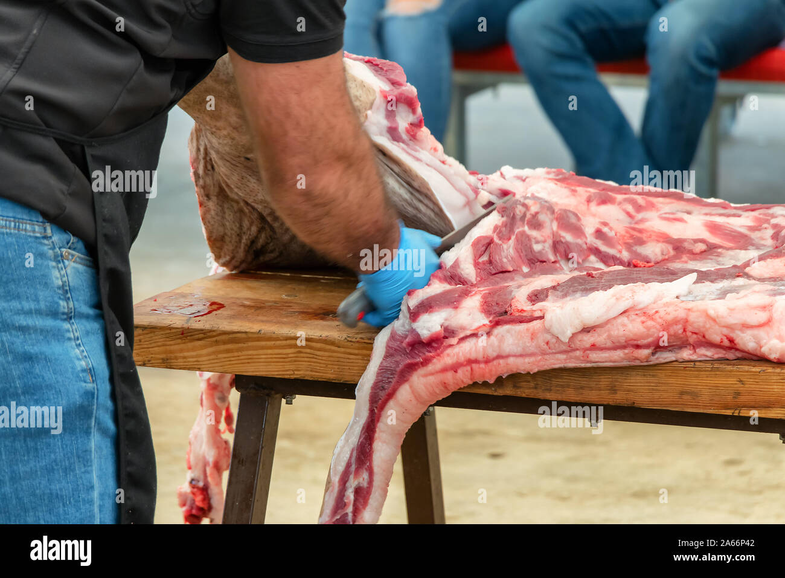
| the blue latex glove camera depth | 5.4 ft. |
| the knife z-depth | 5.5 ft. |
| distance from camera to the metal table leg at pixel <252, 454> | 5.9 ft. |
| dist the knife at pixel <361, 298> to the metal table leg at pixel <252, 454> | 0.9 ft. |
